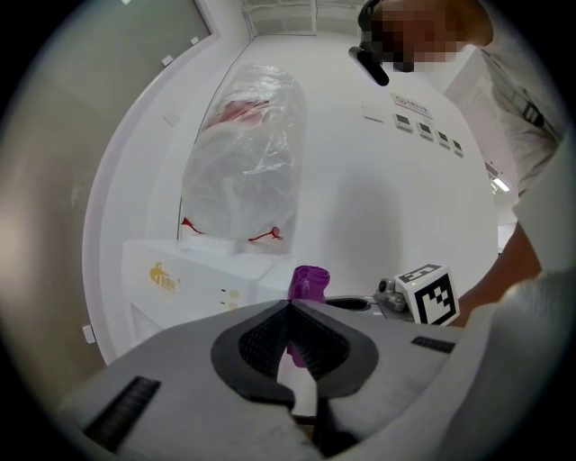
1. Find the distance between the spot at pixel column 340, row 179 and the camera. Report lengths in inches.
16.4
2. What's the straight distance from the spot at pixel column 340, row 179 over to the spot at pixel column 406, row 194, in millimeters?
254
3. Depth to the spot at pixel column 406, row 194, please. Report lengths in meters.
0.388
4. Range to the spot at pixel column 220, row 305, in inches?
4.5
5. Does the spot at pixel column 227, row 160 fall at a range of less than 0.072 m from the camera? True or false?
false
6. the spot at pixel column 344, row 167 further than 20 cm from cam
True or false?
true
